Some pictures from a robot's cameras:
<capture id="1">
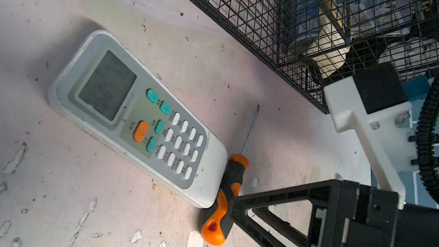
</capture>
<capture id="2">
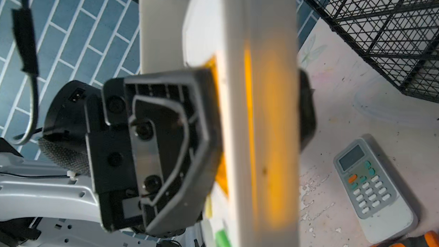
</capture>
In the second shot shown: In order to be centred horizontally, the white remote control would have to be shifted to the left.
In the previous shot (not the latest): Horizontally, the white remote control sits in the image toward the left.
